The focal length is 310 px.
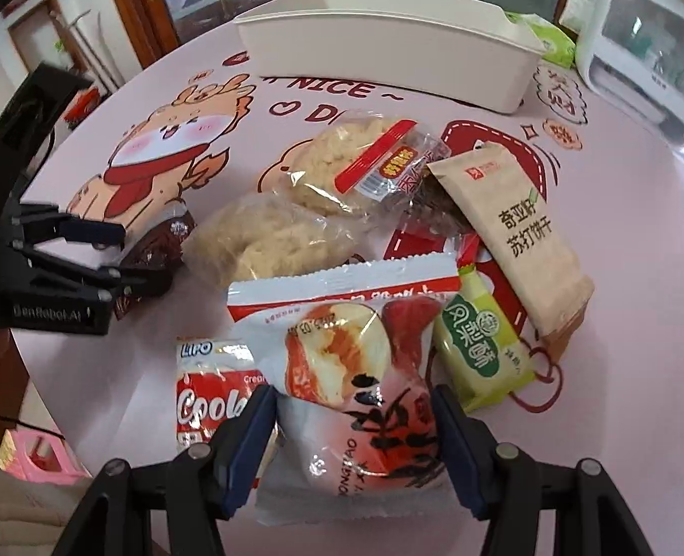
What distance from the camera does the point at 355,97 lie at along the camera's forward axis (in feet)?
0.875

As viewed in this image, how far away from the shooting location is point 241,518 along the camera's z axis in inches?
4.54

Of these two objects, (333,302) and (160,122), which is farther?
(160,122)

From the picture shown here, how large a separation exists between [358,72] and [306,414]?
0.316 m

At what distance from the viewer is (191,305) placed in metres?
0.173

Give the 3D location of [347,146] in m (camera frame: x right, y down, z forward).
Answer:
(0.003, -0.083, 0.181)

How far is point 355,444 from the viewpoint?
85 millimetres

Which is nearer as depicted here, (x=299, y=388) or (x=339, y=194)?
(x=299, y=388)

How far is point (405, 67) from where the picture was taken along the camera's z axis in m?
0.245

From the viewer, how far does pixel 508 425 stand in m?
0.129

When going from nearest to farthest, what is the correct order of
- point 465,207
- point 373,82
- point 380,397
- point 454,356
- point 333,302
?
1. point 380,397
2. point 333,302
3. point 454,356
4. point 465,207
5. point 373,82

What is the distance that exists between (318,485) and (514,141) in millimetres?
296

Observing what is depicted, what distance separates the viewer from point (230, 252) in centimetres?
15.3

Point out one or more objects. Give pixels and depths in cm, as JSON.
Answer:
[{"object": "Lipo cookie packet", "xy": [210, 392], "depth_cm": 13.2}, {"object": "green packet", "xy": [480, 346], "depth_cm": 13.3}, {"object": "cream bin", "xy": [390, 54], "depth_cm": 23.6}, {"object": "white-and-red bread packet", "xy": [352, 365], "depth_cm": 9.5}, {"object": "tan cracker packet", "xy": [522, 236], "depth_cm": 14.9}]

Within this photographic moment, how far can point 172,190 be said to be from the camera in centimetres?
22.5

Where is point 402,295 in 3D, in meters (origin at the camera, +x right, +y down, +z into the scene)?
(0.023, 0.006, 0.114)

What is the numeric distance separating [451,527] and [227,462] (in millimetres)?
120

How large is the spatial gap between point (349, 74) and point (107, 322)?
12.15 inches
